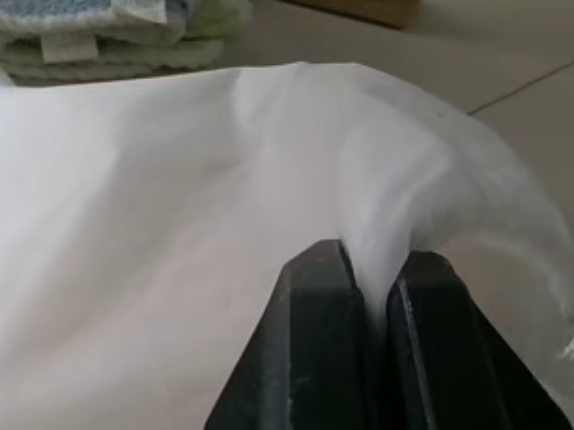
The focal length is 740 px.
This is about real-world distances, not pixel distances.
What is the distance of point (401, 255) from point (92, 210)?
61mm

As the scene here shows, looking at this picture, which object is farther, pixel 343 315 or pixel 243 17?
pixel 243 17

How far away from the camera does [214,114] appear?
13.7cm

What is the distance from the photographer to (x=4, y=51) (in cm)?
33.3

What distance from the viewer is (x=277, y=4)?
1.500 ft

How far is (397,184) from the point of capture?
9.3 cm

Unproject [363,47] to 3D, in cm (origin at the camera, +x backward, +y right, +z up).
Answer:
(-42.9, 4.5, 9.7)

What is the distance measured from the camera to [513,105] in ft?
1.323

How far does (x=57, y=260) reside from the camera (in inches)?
4.64

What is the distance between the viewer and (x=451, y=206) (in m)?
0.093

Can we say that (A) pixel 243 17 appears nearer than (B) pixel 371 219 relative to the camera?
No

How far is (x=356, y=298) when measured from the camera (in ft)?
0.245

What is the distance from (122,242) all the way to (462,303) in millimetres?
64

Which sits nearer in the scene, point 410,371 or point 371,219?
point 410,371

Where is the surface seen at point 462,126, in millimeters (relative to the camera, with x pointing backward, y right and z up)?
(-118, 28, 14)

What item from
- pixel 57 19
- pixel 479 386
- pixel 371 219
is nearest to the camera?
pixel 479 386

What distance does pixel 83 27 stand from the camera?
0.325 metres

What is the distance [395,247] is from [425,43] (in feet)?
1.271

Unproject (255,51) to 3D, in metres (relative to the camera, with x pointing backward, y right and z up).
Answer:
(-0.402, -0.017, 0.089)

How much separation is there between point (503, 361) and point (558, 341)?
50 millimetres

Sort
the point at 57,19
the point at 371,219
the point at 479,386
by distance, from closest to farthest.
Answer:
the point at 479,386
the point at 371,219
the point at 57,19

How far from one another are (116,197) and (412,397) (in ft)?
0.245

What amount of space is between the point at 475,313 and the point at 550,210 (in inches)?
1.81
